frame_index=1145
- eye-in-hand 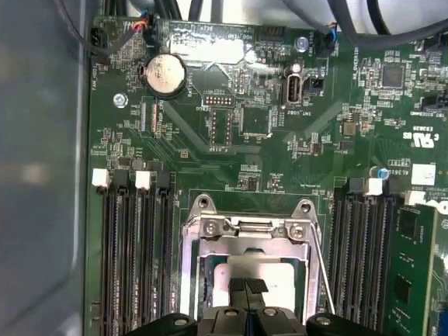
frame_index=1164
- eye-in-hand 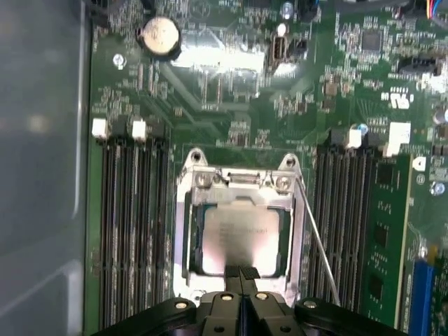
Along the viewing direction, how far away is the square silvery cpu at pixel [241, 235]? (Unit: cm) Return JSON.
{"result_cm": 16.0}
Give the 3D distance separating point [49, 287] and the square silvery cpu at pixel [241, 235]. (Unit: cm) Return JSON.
{"result_cm": 10.2}
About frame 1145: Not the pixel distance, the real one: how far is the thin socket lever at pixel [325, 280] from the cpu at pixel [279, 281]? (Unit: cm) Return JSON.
{"result_cm": 2.9}
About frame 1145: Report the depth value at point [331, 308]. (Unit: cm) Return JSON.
{"result_cm": 17.1}
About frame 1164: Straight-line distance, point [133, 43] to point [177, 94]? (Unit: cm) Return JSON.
{"result_cm": 3.9}
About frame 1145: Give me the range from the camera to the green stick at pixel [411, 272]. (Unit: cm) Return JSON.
{"result_cm": 15.1}
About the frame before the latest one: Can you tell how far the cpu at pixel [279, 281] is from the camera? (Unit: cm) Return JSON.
{"result_cm": 16.2}
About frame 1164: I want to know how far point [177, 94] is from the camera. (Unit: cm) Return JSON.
{"result_cm": 16.2}
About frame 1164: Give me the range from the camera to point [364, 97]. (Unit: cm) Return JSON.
{"result_cm": 16.7}
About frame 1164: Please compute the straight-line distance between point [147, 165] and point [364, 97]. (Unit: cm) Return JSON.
{"result_cm": 13.6}
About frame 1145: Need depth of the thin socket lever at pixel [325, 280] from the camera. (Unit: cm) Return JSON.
{"result_cm": 17.1}
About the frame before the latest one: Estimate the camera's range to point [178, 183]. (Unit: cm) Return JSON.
{"result_cm": 16.8}
